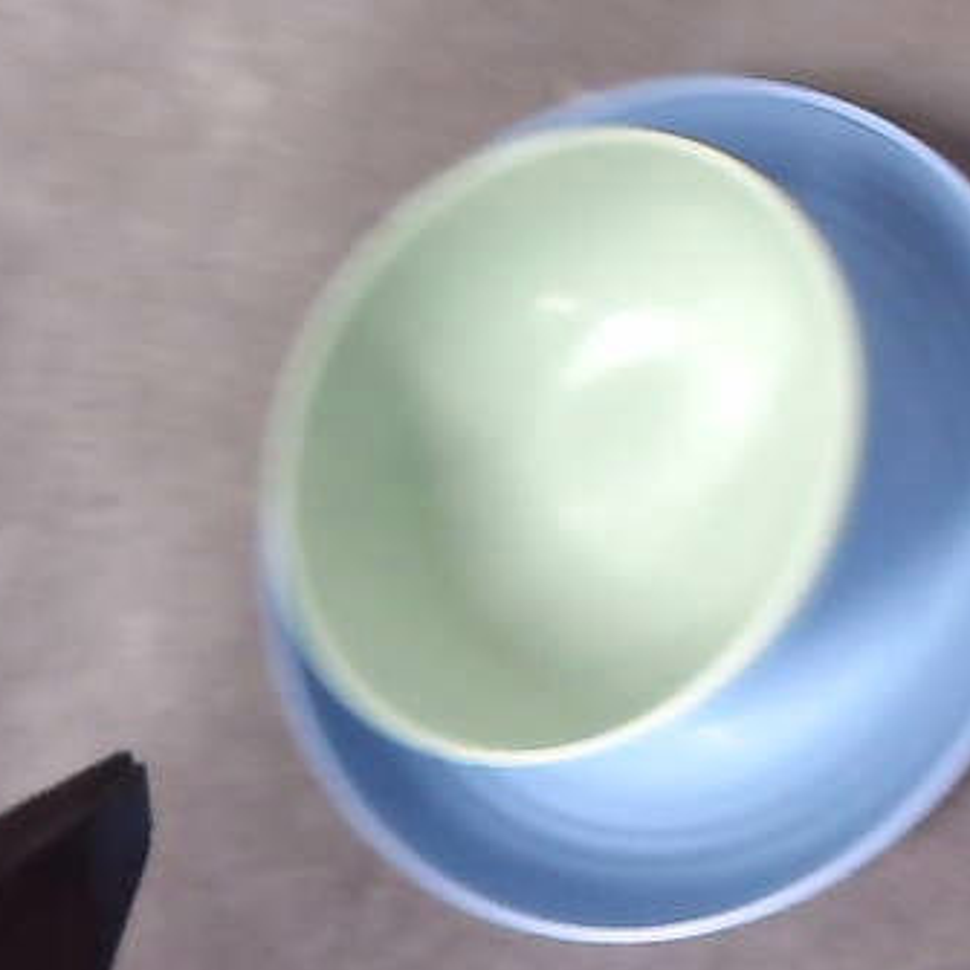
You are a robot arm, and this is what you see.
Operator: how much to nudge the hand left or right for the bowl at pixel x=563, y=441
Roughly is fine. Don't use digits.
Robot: Seventeen millimetres left.
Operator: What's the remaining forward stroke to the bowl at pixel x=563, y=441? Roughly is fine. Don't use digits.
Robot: Two hundred nine millimetres.
